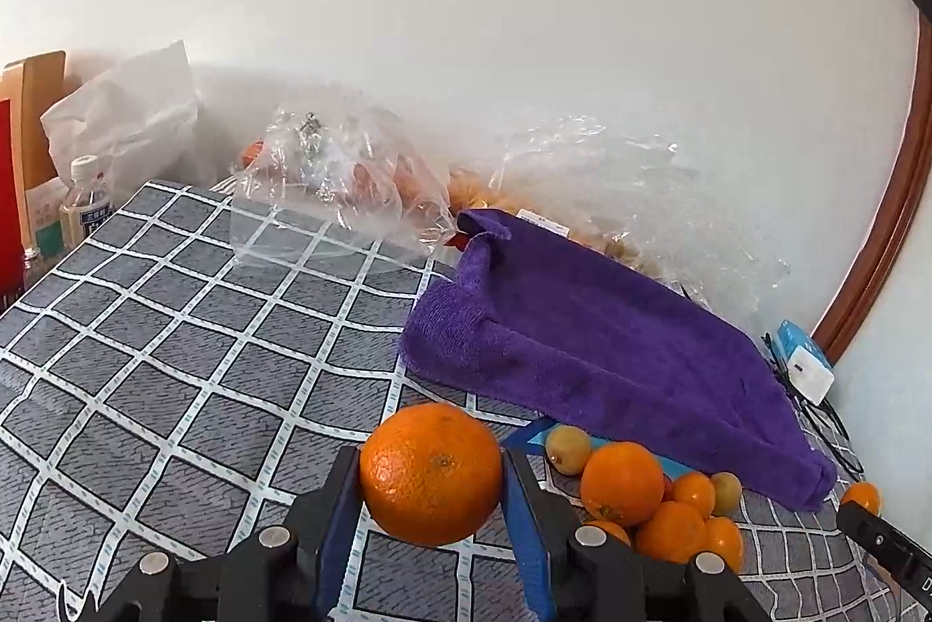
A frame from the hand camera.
> If the white bag at (133, 118) stays put, which way does the orange at (431, 463) go to reach it, right or left?
left
> Look at the purple towel at (543, 324): is the white bag at (133, 118) to its left or its right in the photo?
left
> For the purple towel at (543, 324) to reach the white bag at (133, 118), which vertical direction in the image does it need to move?
up
> Does the purple towel at (543, 324) need to move down or up in the image so that it reaches the orange at (431, 463)?
down
> The orange at (431, 463) is where the white bag at (133, 118) needs to go. Does it have to move closer to the camera or farther from the camera?
closer
